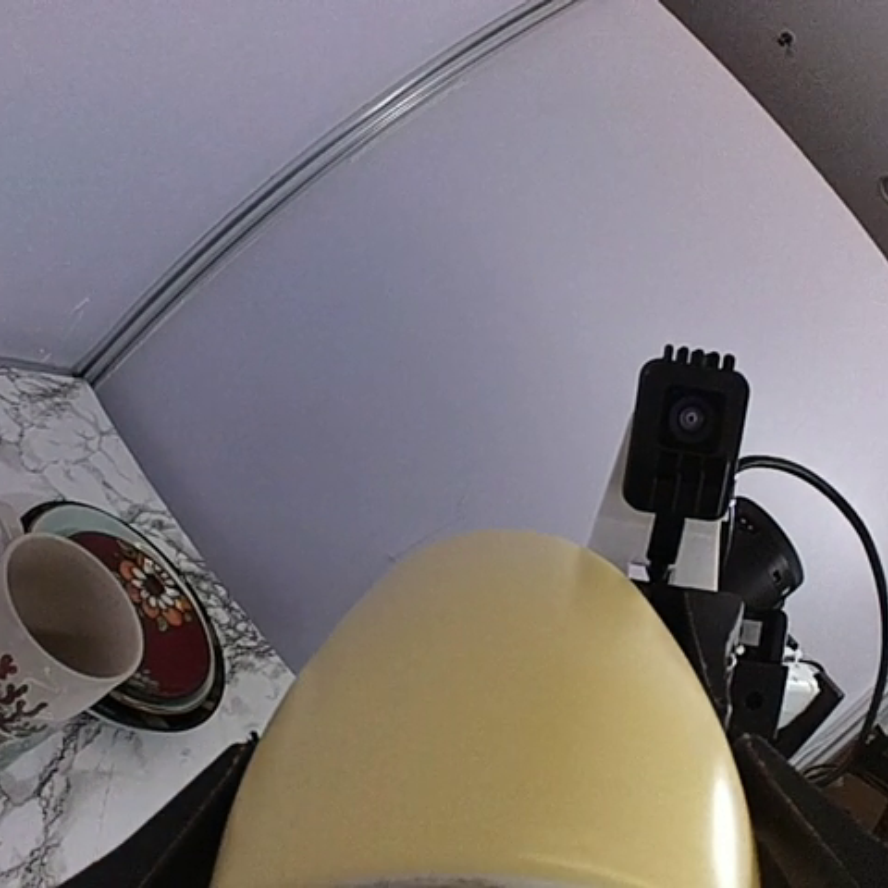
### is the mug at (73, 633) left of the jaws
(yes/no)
yes

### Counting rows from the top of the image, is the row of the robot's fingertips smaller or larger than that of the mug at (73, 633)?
The row number is larger for the robot's fingertips.

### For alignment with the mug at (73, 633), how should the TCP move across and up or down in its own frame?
It's 25.1 centimeters to the left and 13.7 centimeters down.

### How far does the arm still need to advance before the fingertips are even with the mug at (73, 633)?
Still 17.2 centimeters.

